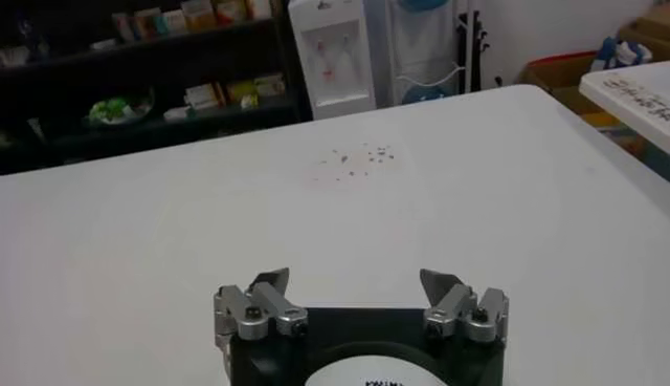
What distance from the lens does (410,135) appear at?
0.524 m

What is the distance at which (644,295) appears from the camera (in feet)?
0.871

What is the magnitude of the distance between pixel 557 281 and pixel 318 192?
0.278 m

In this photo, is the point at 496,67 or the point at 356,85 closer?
the point at 356,85

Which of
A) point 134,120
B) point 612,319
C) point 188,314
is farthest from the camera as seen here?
point 134,120

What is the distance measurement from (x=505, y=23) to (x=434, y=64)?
382mm

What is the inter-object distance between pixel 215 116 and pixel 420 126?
1.409 metres

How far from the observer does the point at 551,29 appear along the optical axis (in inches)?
68.44

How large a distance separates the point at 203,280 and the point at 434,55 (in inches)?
70.69

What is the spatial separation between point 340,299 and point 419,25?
5.765 ft

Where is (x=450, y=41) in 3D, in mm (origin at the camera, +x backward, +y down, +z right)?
(-1774, -794, 581)

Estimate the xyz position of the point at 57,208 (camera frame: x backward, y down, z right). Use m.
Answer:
(-0.549, 0.022, -0.456)

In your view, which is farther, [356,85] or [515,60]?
[515,60]

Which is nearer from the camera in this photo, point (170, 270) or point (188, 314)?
point (188, 314)

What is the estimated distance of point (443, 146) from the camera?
484 mm

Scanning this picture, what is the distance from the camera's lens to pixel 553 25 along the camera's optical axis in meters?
1.729

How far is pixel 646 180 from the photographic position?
35.8 centimetres

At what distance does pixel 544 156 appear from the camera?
0.423 m

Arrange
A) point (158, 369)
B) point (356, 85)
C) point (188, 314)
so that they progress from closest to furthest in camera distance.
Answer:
point (158, 369) < point (188, 314) < point (356, 85)

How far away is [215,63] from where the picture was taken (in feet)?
5.978

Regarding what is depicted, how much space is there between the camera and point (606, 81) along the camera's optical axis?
45.8cm

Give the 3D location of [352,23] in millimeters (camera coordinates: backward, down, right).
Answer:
(-1390, -694, 55)

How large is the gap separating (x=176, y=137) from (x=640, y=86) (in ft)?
6.936
